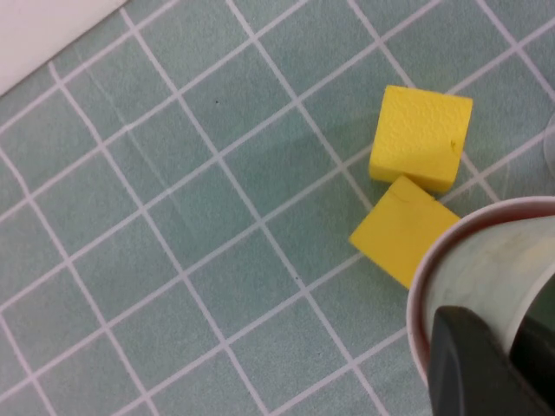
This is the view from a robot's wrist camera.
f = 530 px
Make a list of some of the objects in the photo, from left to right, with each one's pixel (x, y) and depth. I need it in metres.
- white board: [32, 32], 0.302 m
- yellow block: [407, 220], 0.229 m
- yellow block: [420, 135], 0.231 m

